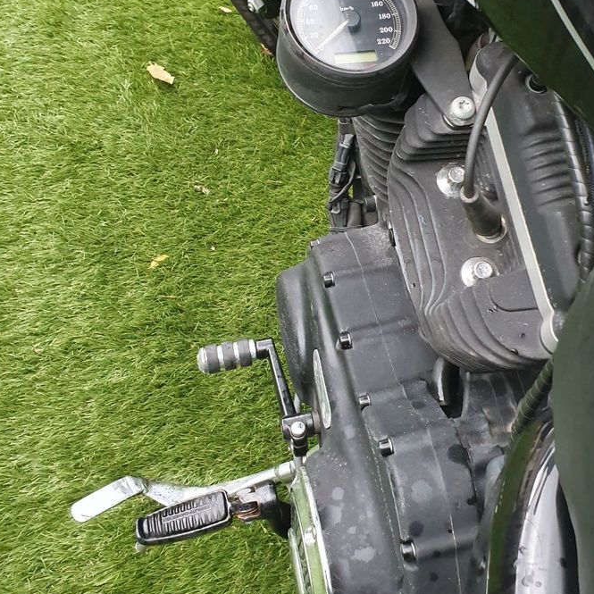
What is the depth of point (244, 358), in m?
0.870
